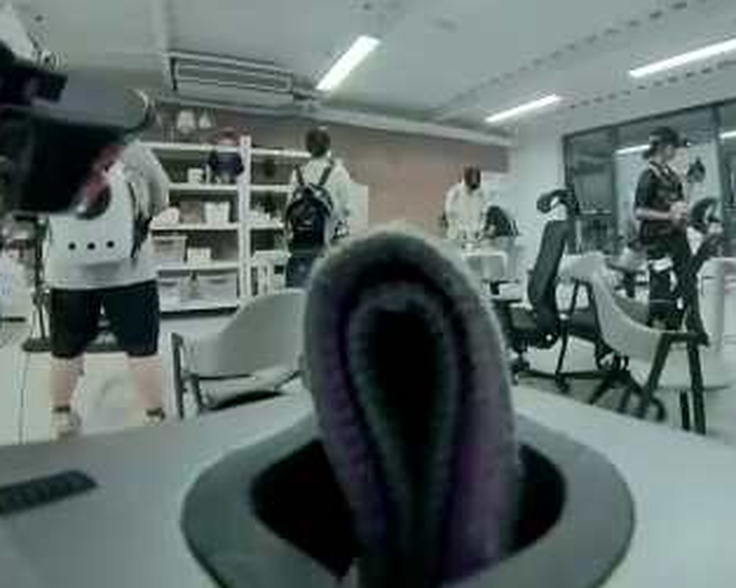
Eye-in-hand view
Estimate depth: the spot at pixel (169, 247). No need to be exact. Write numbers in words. three hundred sixty-seven centimetres
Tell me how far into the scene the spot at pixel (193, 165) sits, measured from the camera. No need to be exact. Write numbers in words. three hundred eighty-four centimetres
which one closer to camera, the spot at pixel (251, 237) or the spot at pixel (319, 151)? the spot at pixel (319, 151)
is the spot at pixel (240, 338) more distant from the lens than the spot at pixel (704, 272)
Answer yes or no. no
